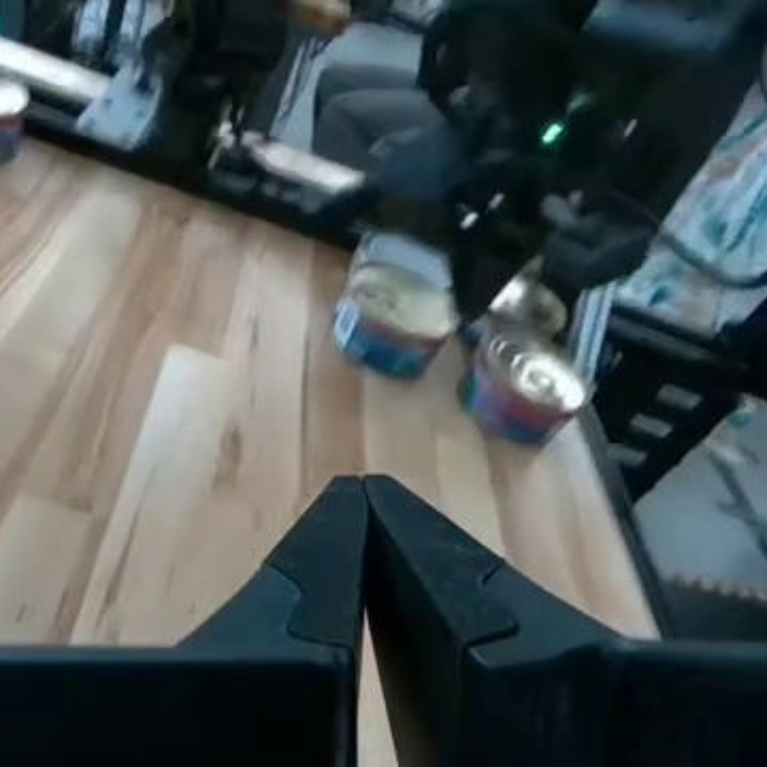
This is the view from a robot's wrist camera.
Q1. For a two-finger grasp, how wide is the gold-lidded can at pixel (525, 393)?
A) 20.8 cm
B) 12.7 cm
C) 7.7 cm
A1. C

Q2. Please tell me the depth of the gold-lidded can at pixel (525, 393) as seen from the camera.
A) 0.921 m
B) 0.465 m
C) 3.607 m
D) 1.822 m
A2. B

